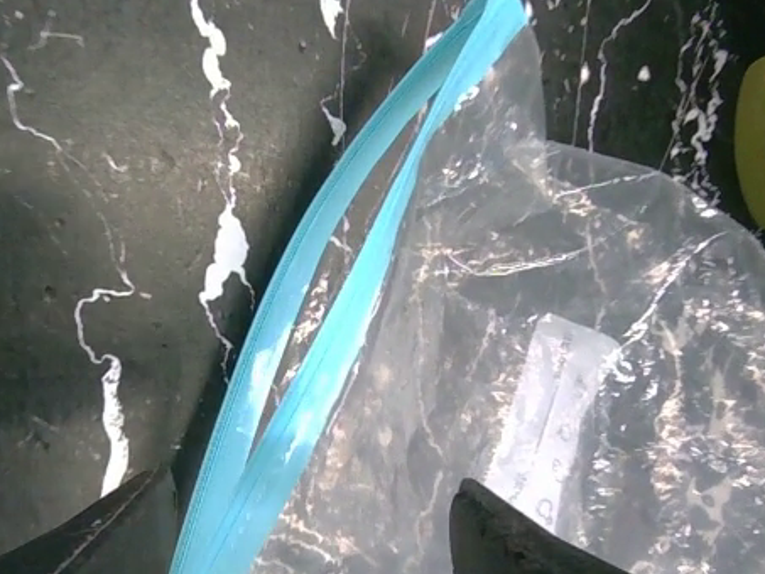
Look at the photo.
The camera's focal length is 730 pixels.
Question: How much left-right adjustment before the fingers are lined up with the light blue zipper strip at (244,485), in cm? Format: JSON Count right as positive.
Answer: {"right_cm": -1.7}

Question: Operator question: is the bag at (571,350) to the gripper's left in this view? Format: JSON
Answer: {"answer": false}

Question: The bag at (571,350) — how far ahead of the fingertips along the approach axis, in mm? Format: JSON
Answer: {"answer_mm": 113}

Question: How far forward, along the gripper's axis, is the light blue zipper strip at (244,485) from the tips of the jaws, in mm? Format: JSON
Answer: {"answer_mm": 21}

